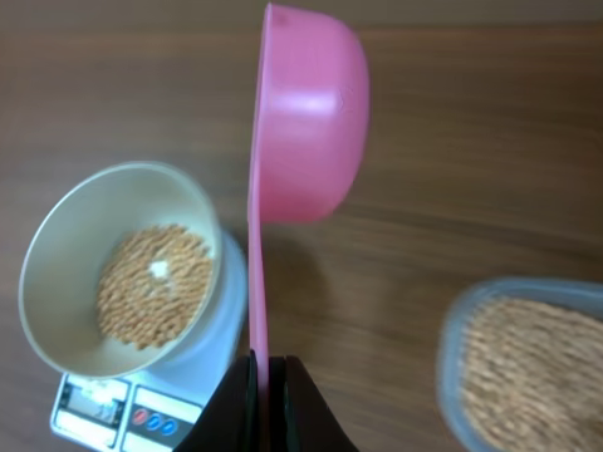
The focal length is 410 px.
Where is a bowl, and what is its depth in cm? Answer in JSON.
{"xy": [140, 195], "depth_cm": 35.9}
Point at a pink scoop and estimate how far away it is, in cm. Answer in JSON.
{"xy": [313, 89], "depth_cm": 11.1}
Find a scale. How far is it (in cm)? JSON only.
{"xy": [131, 413], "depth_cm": 34.4}
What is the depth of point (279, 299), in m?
0.368
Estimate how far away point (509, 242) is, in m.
0.336
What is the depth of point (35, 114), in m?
0.550
